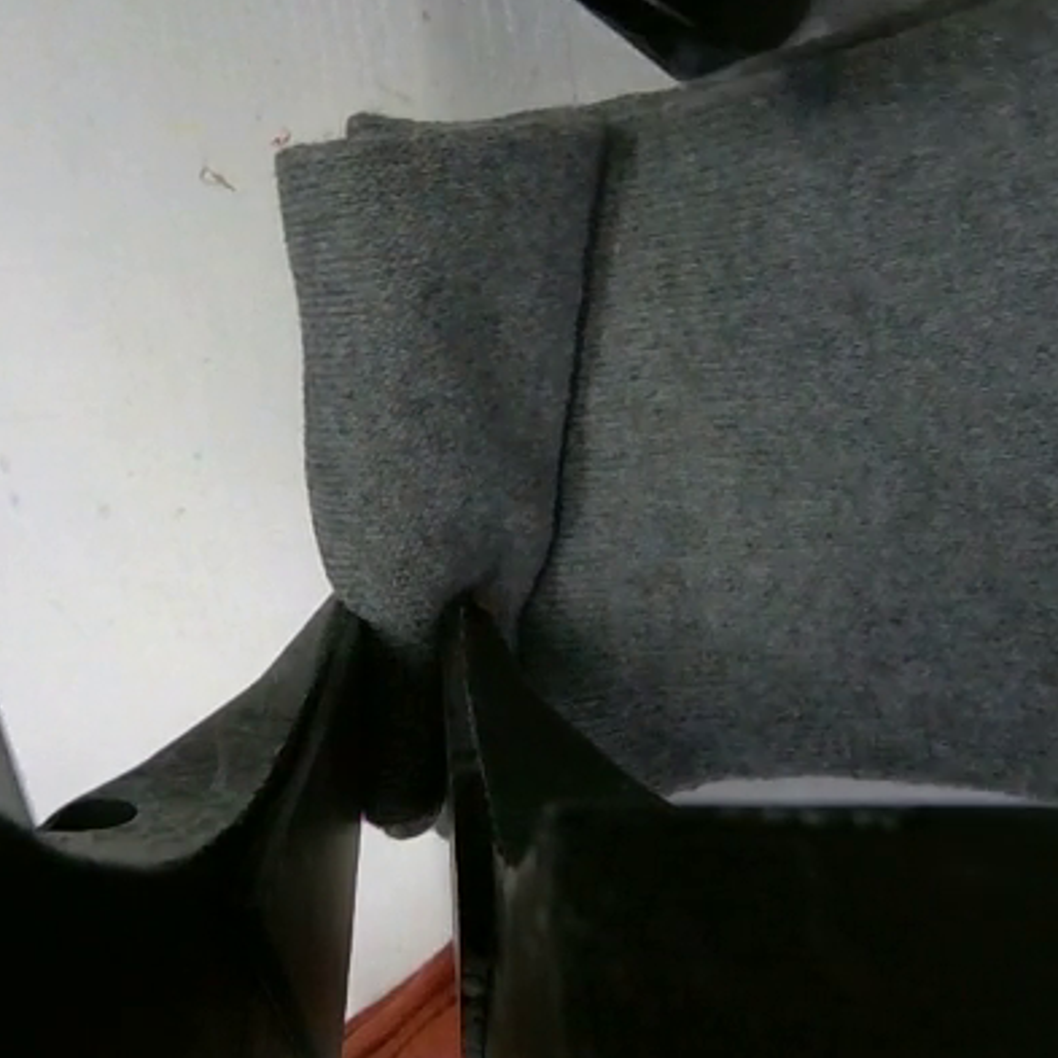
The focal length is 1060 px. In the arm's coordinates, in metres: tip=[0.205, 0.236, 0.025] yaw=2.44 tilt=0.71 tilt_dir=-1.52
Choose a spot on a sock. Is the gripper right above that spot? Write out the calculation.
Sock: pixel (854, 383)
Spot straight below the gripper: (452, 580)
Offset right in the image: about 0.053 m
Offset up in the image: about 0.038 m
Image right, in the arm's axes = (cos(yaw), sin(yaw)) = (cos(2.44), sin(2.44)) = (-0.764, 0.645)
Image up, in the arm's axes = (-sin(yaw), cos(yaw)) = (-0.645, -0.764)
Move = offset right * image right + offset up * image up = 0.053 * (-0.764, 0.645) + 0.038 * (-0.645, -0.764) = (-0.065, 0.005) m
New position = tip + move = (0.205, 0.236) + (-0.065, 0.005) = (0.140, 0.241) m
Distance to move = sqrt((-0.065)^2 + 0.005^2) = 0.065 m
Lined up (within 0.02 m)? 0.065 >= 0.02, so no
